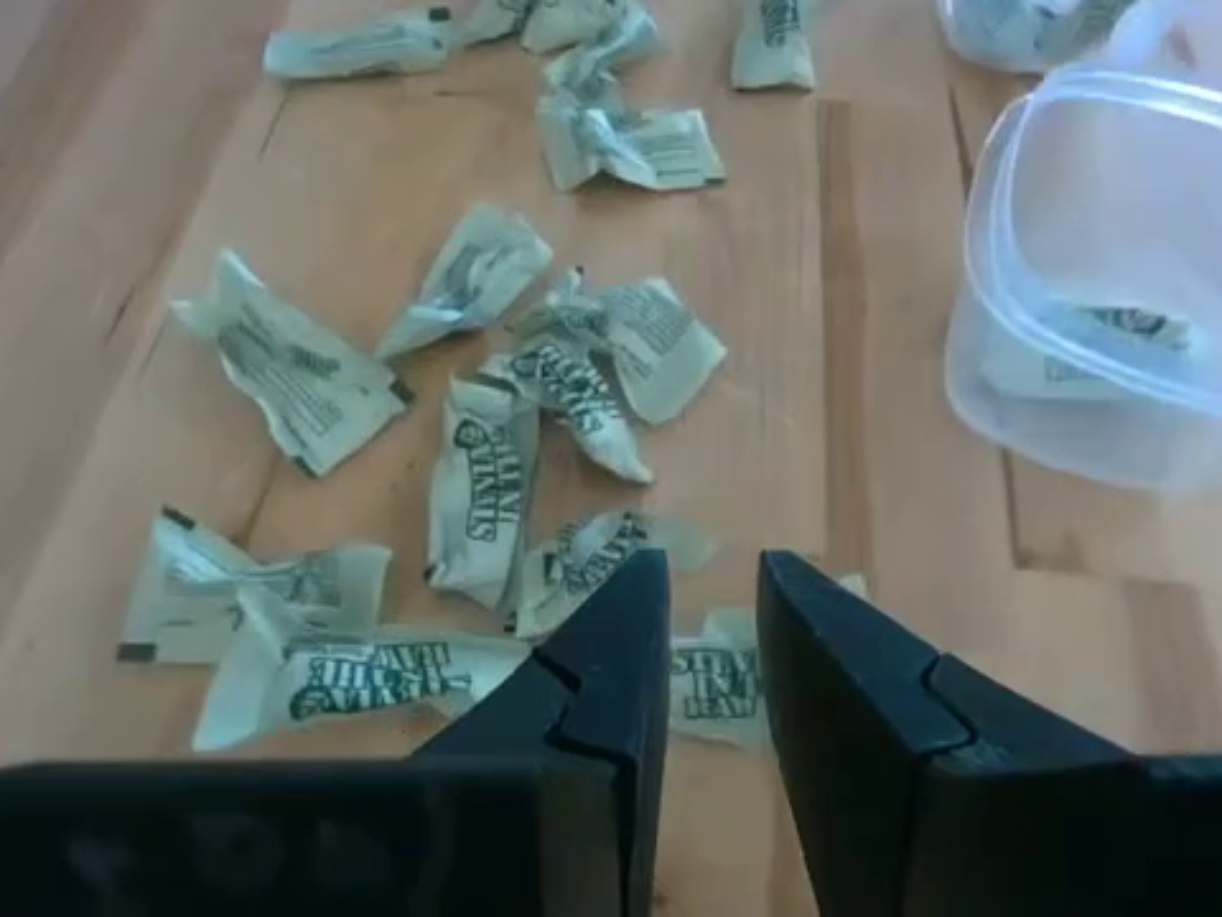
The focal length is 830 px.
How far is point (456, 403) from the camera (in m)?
0.189
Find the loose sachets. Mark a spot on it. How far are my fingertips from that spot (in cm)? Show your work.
Where the fingertips would meet: pixel (734, 596), depth ≈ 10.9 cm
Loose sachets: pixel (510, 436), depth ≈ 19.4 cm
Ahead = object depth - fingertip depth = 19.4 - 10.9 = 8.5 cm
Right of the fingertips ≈ -4.4 cm
Down from the fingertips ≈ -2.3 cm
Straight-line distance = sqrt(ahead^2 + right^2 + down^2) = sqrt(8.5^2 + (-4.4)^2 + (-2.3)^2) = 9.8 cm
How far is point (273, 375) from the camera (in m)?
0.200
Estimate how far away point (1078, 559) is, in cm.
19.2
